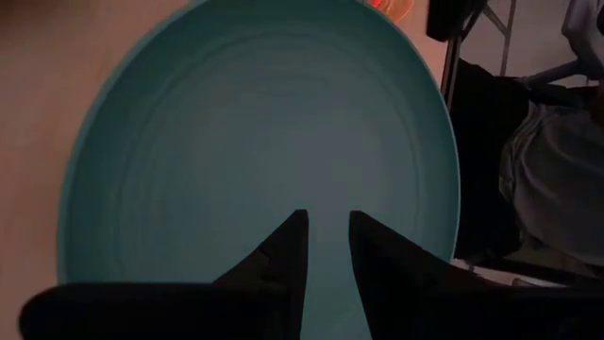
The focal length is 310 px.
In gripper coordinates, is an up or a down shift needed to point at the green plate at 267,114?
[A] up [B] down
[A]
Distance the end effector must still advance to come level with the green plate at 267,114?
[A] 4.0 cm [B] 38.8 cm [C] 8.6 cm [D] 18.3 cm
[C]
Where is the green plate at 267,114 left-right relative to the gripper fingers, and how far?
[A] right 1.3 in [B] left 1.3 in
[B]
